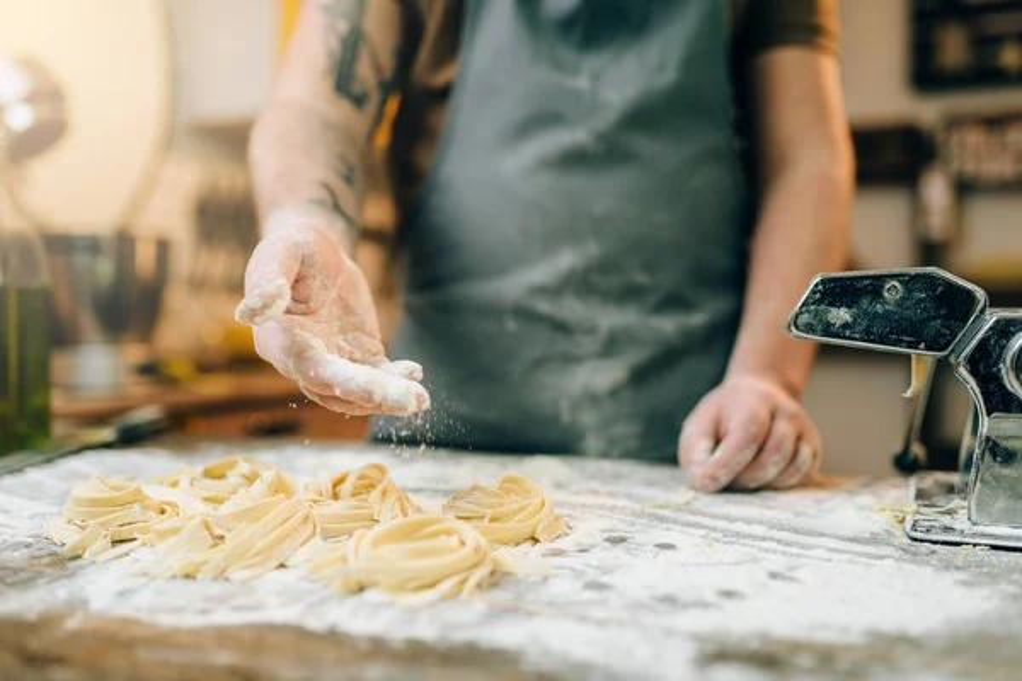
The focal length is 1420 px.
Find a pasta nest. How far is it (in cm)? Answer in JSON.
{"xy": [409, 559], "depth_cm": 84.1}
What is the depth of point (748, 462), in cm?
105.9
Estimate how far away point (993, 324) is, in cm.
90.5
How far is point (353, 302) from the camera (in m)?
1.022
